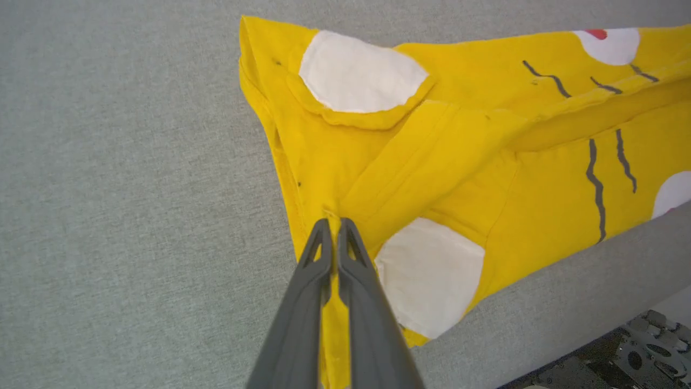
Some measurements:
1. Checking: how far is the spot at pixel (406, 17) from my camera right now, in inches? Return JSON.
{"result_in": 8}
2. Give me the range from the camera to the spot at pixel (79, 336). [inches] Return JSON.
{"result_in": 5}
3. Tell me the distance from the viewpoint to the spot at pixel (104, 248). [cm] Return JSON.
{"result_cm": 15}
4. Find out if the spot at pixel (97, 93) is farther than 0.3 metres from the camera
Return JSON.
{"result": false}
